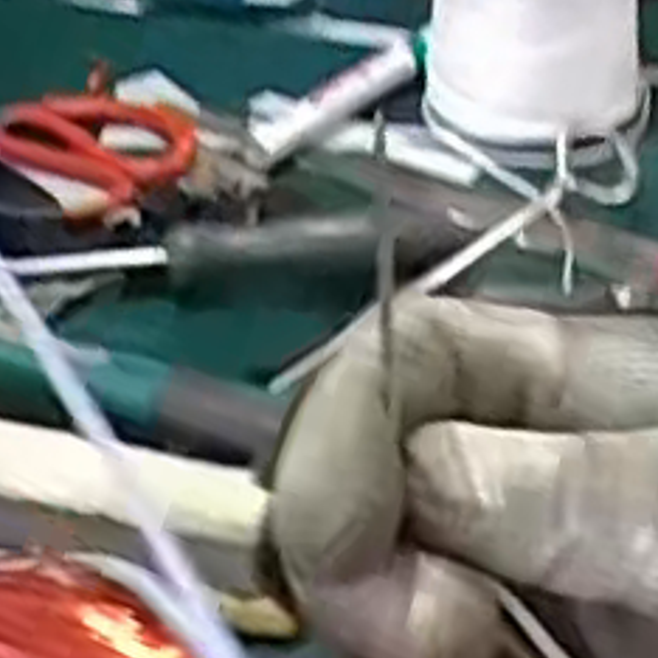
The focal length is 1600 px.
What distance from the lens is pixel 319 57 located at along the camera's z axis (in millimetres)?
703

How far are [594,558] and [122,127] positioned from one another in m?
0.47

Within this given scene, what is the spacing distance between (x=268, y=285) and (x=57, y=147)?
0.13 m

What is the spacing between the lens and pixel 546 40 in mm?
629

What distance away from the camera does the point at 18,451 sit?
472 mm

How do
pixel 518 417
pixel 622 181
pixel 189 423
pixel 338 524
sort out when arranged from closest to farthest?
pixel 338 524, pixel 518 417, pixel 189 423, pixel 622 181

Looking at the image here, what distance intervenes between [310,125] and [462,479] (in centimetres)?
44.2

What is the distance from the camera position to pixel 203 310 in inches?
22.24

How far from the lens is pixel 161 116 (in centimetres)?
65.9

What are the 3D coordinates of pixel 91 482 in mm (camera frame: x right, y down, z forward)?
(-69, 45, 462)

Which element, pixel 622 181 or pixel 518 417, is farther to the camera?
pixel 622 181

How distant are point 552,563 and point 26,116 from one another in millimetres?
474

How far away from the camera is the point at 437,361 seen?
22.8 cm

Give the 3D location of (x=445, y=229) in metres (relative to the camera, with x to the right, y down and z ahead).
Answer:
(0.043, -0.037, 0.588)

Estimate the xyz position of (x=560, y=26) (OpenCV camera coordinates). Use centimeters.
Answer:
(8.9, -11.6, 62.0)

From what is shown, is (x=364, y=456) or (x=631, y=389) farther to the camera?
(x=631, y=389)

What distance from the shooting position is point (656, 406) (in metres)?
0.23

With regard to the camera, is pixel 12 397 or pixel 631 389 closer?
pixel 631 389

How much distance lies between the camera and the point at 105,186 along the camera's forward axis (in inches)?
24.43

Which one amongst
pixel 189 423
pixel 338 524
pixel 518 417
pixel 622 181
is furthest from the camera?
pixel 622 181

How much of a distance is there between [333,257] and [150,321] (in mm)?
71

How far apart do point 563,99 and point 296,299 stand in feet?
0.55

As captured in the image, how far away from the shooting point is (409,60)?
2.192 ft
